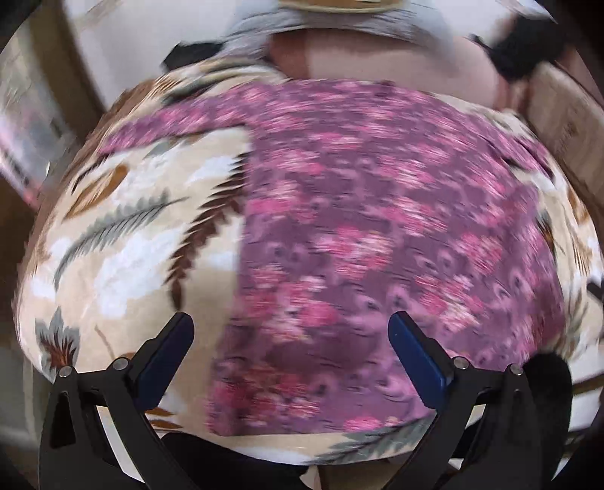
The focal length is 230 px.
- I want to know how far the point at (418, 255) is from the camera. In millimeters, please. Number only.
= 182
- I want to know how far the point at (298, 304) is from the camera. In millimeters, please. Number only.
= 165
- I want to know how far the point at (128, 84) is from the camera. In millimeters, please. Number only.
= 662
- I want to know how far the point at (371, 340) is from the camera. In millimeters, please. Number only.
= 149
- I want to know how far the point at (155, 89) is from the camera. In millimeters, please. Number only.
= 430
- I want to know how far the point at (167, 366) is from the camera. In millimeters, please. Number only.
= 75
